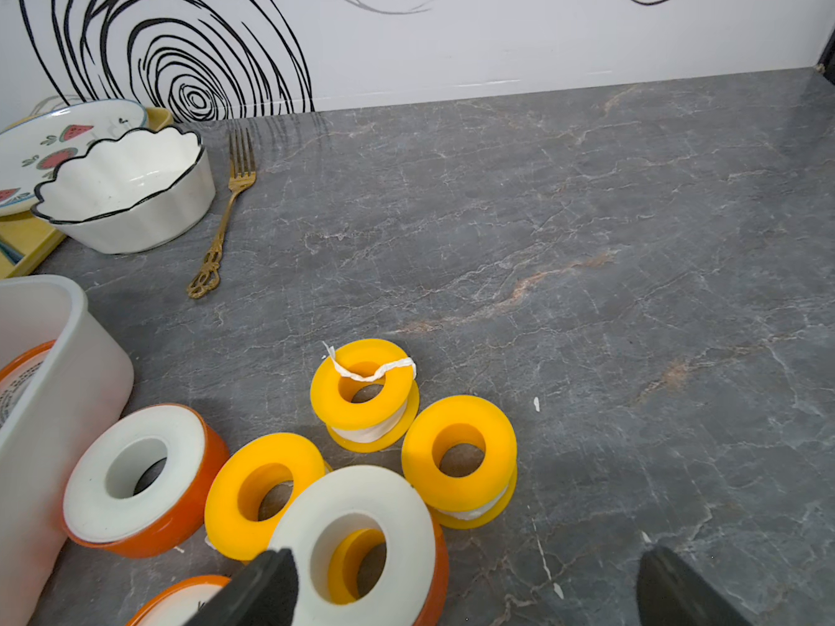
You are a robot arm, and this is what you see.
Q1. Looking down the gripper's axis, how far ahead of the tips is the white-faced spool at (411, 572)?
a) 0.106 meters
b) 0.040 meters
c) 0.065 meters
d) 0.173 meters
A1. b)

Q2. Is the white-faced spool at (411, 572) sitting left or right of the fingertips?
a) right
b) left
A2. b)

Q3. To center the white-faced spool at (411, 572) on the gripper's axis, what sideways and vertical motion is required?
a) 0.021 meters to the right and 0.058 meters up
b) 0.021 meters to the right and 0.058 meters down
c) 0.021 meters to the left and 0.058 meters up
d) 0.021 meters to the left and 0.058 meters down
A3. d)

